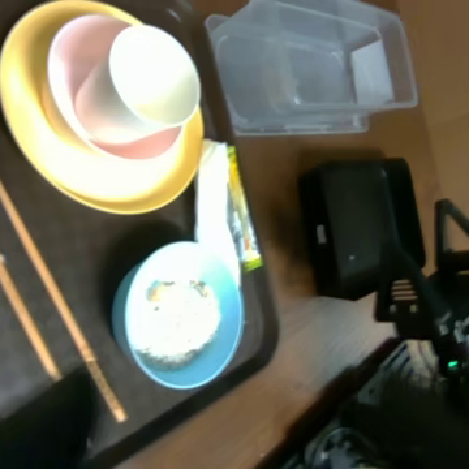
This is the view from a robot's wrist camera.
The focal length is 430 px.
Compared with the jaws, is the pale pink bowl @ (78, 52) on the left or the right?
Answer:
Left.
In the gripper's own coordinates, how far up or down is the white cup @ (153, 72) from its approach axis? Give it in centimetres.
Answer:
Up: 4.3 centimetres.
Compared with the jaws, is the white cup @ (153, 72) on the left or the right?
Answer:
Left.
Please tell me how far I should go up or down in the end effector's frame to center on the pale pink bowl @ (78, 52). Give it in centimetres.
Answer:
Up: 5.6 centimetres.
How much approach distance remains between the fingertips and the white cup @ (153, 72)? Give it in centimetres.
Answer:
25.9 centimetres.
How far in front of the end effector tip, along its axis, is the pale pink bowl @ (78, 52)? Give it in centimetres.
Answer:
27.8 centimetres.
